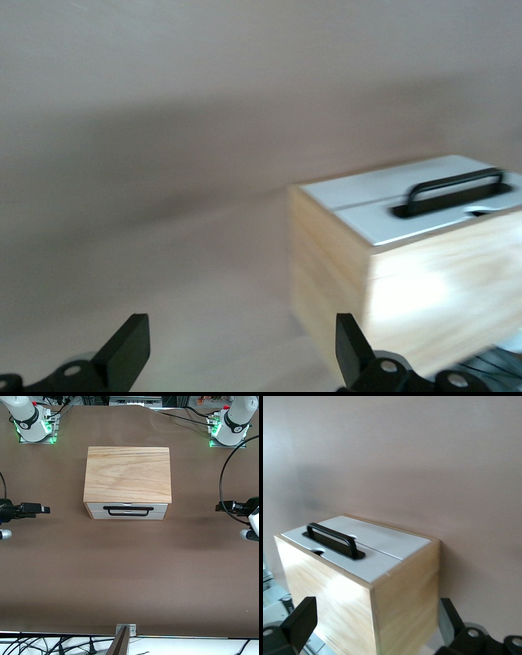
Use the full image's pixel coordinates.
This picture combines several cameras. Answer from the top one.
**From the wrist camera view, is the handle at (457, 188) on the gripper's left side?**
No

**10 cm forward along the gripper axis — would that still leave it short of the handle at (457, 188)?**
Yes

